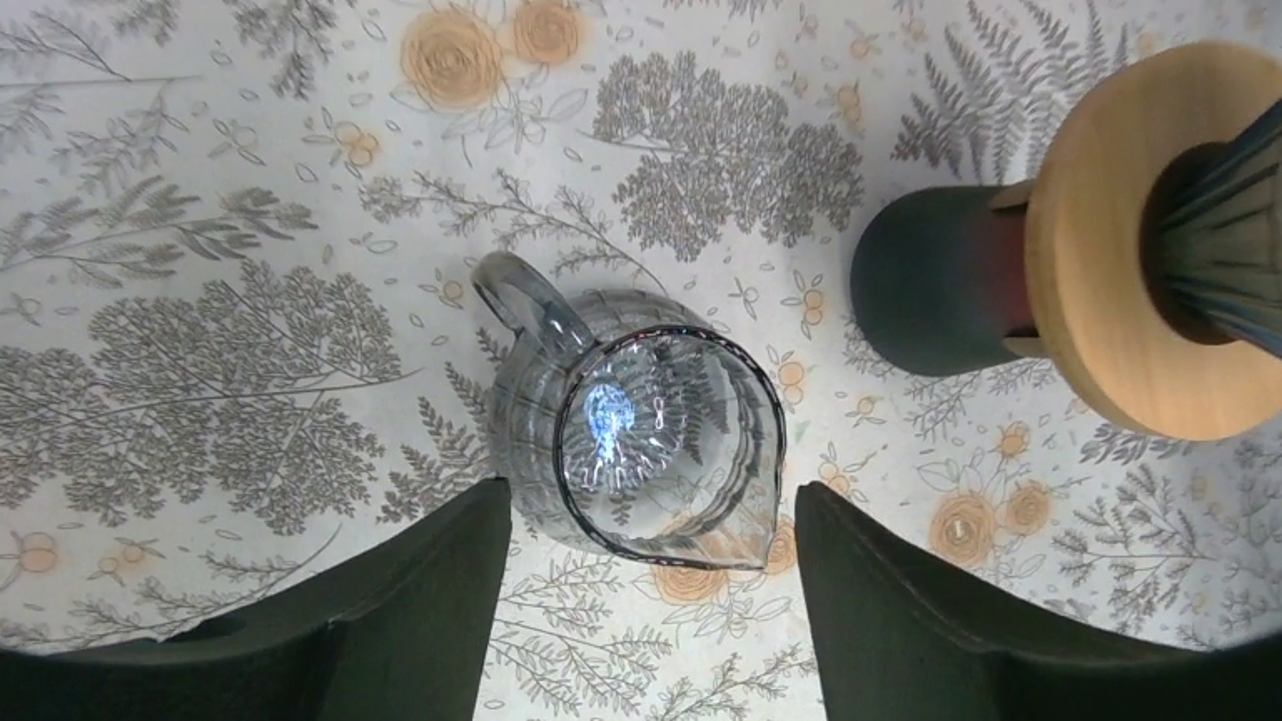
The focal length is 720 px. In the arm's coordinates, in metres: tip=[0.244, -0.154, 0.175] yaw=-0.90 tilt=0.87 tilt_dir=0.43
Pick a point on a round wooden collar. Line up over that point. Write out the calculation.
Round wooden collar: pixel (1169, 386)
Spot straight below the gripper: (554, 431)
Error right in the image: about 0.166 m
Error up in the image: about 0.023 m
Image right, in the arm's axes = (cos(yaw), sin(yaw)) = (cos(-0.90), sin(-0.90)) = (0.622, -0.783)
Image up, in the arm's axes = (-sin(yaw), cos(yaw)) = (0.783, 0.622)
Move = error right * image right + error up * image up = 0.166 * (0.622, -0.783) + 0.023 * (0.783, 0.622) = (0.121, -0.116) m
Goal = tip + move = (0.244, -0.154) + (0.121, -0.116) = (0.365, -0.270) m
Length of the move = sqrt(0.121^2 + (-0.116)^2) = 0.168 m
Lined up already (within 0.02 m)? 0.168 >= 0.02, so no
